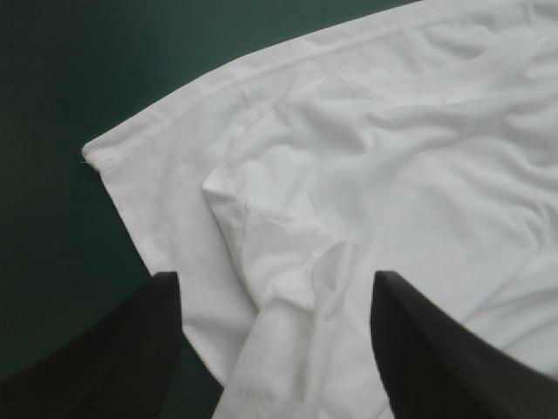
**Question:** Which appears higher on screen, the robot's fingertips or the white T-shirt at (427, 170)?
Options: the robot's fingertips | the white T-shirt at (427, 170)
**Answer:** the white T-shirt at (427, 170)

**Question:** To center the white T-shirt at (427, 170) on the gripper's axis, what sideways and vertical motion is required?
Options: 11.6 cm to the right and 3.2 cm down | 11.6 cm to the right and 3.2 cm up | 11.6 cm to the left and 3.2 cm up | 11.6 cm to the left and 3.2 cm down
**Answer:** 11.6 cm to the right and 3.2 cm down

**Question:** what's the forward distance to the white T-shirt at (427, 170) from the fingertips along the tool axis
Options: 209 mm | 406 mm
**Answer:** 209 mm

